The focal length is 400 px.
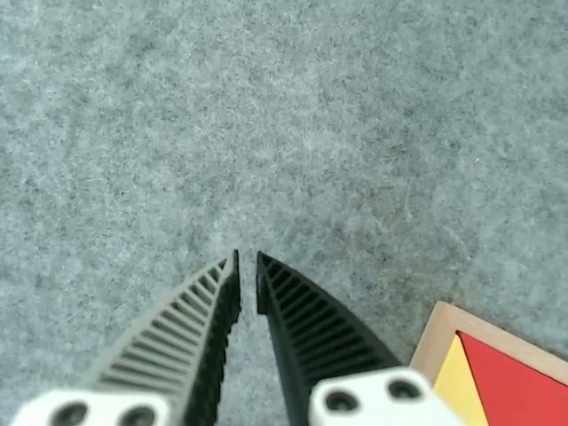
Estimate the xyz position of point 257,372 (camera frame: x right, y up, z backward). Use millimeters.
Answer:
(-8, -69, -173)

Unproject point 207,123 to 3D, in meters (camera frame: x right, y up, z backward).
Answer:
(-0.031, 0.039, -0.180)

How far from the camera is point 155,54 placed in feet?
0.59

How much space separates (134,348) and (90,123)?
0.12 m

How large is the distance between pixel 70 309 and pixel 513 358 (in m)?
0.19

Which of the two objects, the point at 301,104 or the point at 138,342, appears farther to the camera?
the point at 301,104

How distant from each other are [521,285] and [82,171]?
20.5 cm

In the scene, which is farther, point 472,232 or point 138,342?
point 472,232

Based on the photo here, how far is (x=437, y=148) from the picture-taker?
7.64 inches

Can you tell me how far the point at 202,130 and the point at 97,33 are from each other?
6.2 centimetres

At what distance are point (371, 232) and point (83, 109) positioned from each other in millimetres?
137

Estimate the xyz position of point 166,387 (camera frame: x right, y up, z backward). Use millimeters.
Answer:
(-22, -35, -79)

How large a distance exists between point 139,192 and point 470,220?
15.3 cm

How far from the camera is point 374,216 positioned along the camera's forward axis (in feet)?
0.61

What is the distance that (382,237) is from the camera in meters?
0.19

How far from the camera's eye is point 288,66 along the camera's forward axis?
18.8 cm

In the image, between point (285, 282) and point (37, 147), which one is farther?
point (37, 147)

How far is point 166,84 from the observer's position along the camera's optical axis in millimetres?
179

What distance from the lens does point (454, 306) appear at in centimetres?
18.5

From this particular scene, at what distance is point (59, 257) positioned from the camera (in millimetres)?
166

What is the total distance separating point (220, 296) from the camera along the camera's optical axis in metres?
0.11
